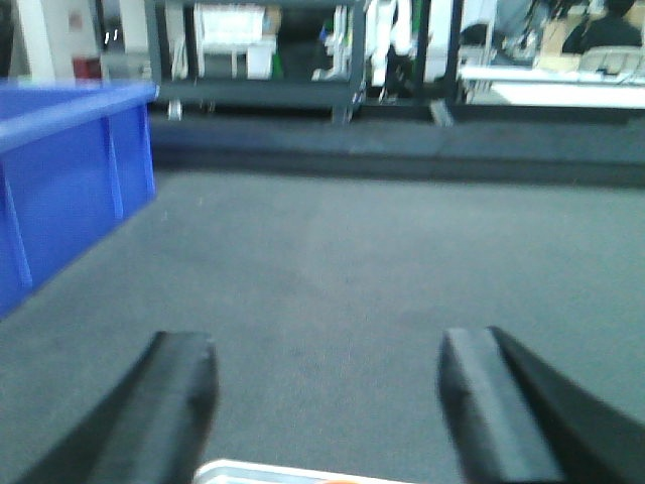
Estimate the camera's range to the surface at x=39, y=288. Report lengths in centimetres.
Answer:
Approximately 53.4 centimeters
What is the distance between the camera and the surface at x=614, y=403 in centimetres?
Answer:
Approximately 38.3 centimeters
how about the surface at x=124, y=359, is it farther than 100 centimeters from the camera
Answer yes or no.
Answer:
No
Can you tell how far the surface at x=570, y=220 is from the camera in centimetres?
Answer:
Approximately 71.6 centimeters
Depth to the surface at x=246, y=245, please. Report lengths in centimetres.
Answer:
Approximately 64.2 centimeters
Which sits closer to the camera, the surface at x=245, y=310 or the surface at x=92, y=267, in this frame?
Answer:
The surface at x=245, y=310
